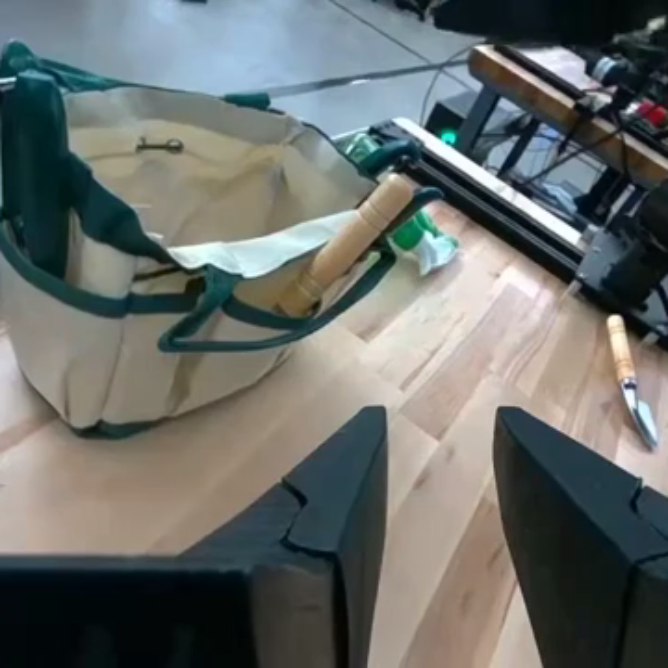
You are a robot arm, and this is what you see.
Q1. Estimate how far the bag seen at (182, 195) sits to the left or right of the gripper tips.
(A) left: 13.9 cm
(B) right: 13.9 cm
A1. A

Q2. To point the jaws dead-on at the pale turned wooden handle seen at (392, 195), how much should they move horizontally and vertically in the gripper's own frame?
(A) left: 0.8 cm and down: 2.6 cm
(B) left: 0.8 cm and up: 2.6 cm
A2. B

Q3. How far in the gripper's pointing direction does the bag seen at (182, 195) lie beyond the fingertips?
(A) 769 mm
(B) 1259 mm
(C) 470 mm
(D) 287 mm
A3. D

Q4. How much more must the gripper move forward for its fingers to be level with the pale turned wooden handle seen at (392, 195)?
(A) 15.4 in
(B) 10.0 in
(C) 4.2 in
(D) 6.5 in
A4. D

